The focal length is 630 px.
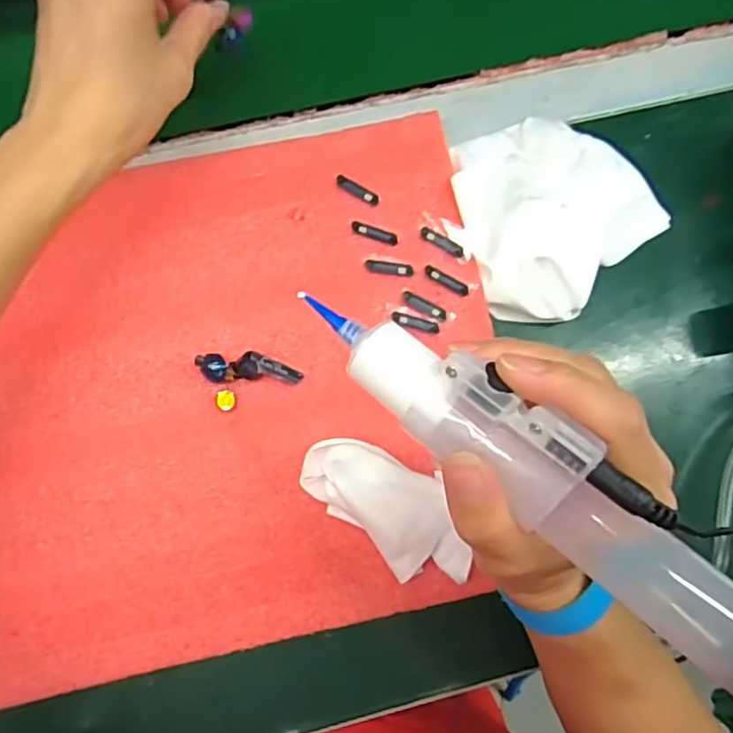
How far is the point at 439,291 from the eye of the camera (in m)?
0.362

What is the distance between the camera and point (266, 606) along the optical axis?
0.317 metres

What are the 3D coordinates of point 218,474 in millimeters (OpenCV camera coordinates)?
(-80, 57, 326)

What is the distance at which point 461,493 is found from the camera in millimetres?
193

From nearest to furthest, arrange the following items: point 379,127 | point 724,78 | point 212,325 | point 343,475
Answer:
point 343,475 < point 212,325 < point 379,127 < point 724,78

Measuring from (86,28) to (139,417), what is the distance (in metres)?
0.176

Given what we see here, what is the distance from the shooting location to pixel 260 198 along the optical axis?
358mm

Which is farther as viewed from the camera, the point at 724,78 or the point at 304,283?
the point at 724,78

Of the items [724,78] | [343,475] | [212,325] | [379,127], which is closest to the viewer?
[343,475]

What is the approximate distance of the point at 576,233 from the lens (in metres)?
0.364

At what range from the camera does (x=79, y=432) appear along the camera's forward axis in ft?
1.045

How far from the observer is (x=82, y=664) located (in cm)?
29.6

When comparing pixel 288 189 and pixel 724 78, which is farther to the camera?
pixel 724 78

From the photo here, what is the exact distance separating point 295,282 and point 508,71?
0.187 meters

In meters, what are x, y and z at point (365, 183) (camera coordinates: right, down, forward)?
(-0.003, -0.102, 0.369)

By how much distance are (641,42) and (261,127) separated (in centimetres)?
24.0

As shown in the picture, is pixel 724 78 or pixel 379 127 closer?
pixel 379 127

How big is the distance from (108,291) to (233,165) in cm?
9.9

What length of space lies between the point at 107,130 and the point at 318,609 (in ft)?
0.808

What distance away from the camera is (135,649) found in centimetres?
30.1

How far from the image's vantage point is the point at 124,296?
1.100ft

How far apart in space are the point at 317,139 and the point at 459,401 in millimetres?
228

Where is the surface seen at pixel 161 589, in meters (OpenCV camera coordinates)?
(-0.107, 0.116, 0.310)
